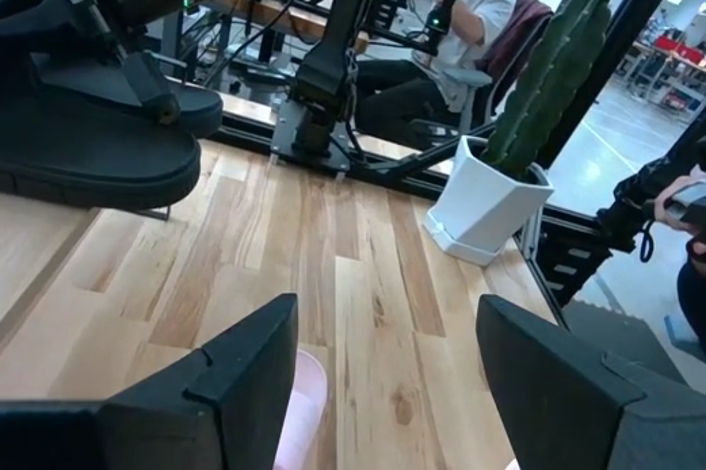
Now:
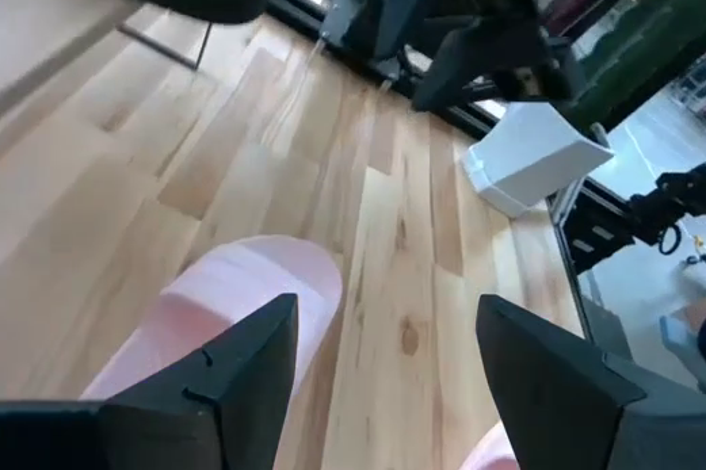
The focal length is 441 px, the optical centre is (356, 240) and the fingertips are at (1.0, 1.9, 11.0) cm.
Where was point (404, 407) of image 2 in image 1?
out of view
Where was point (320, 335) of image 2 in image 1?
[314, 425]
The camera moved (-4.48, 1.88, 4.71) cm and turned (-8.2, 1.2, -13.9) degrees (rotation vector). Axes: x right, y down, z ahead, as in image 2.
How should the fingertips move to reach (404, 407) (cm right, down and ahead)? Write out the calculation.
In image 1: out of view, so can't triangulate
Depth by eye: about 34.5 cm
Right of the camera = (x - centre x) * depth / focal length = (404 - 356) * 34.5 / 441 = 3.8 cm
Down from the camera = (y - centre y) * depth / focal length = (407 - 240) * 34.5 / 441 = 13.1 cm
Offset = (right, down, depth) - fingertips = (3.8, 13.1, 34.5) - (1.0, 1.9, 11.0) = (2.8, 11.2, 23.5) cm
Would closing now pinch that exact spot? no
